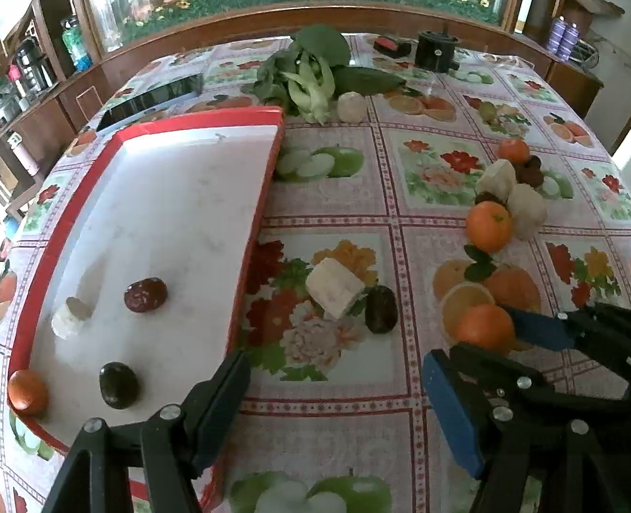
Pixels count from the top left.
### the spot at (276,194) vs the spot at (341,401), which is further away
(1) the spot at (341,401) (2) the spot at (276,194)
(2)

### the spot at (217,348) vs the spot at (149,87), which is further away
(1) the spot at (149,87) (2) the spot at (217,348)
(1)

### the spot at (224,410) vs the spot at (395,322), which is further away
(1) the spot at (224,410) (2) the spot at (395,322)
(2)

### Length of the straight line joining the spot at (357,309) and the spot at (341,401)?
(1) 13.9 inches (2) 7.5 inches (3) 2.2 inches (4) 4.1 inches
(3)

### From this vantage point, how far off is the spot at (357,309)?
(1) 17.9 inches (2) 11.0 inches (3) 6.7 inches
(3)

